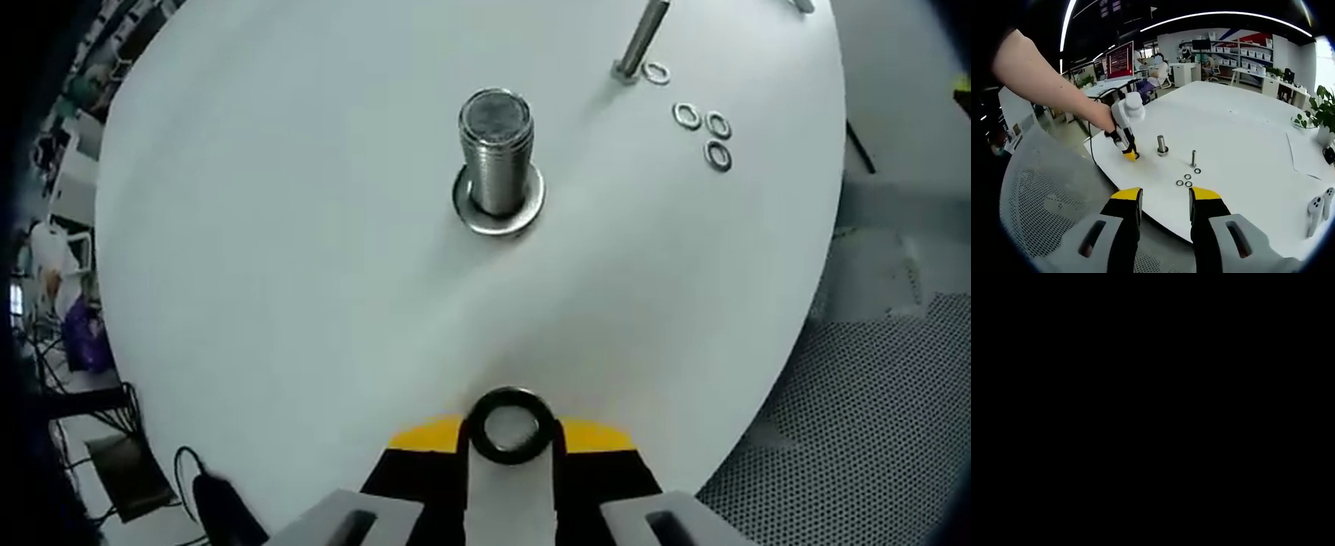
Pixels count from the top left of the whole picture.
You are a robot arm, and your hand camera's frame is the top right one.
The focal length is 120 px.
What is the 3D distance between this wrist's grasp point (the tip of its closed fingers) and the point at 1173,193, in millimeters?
166

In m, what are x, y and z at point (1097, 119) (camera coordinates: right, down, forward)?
(-0.150, -0.037, 0.250)

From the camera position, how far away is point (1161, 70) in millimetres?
2225

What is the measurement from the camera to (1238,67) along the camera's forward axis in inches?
148.53

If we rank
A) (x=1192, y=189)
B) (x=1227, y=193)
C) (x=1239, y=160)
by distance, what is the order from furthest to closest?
(x=1239, y=160) > (x=1227, y=193) > (x=1192, y=189)

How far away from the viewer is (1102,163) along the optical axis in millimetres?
382

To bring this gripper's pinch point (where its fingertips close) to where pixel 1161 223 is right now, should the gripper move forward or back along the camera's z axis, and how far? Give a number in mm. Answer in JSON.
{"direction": "forward", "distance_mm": 83}

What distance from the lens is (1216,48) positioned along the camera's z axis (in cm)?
399.4

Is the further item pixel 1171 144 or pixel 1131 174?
pixel 1171 144

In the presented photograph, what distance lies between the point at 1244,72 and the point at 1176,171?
303.8 centimetres

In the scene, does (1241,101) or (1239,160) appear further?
(1241,101)

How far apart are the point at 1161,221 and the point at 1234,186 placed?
0.199 meters

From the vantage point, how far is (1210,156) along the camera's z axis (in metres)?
0.343

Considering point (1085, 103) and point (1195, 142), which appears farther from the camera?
point (1195, 142)

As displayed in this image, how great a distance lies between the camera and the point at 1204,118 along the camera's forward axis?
522mm

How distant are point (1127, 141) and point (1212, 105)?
0.529 meters

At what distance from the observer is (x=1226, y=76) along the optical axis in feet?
13.974

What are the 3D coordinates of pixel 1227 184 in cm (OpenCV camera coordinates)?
(16.9, 12.6, 25.8)

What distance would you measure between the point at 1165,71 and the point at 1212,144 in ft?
7.650

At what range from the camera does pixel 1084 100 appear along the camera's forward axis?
8.60 inches

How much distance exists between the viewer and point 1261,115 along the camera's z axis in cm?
48.9

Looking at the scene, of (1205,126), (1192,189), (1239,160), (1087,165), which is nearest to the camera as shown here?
(1192,189)

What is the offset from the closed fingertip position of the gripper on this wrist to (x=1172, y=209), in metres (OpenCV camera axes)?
(0.014, 0.113, 0.107)

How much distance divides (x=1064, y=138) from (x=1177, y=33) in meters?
6.309

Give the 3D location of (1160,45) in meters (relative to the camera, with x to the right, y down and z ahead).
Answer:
(-0.034, -4.797, 5.065)

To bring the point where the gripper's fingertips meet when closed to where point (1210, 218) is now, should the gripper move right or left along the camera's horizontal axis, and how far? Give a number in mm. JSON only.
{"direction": "right", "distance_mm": 19}

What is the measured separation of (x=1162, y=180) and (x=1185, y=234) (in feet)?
0.511
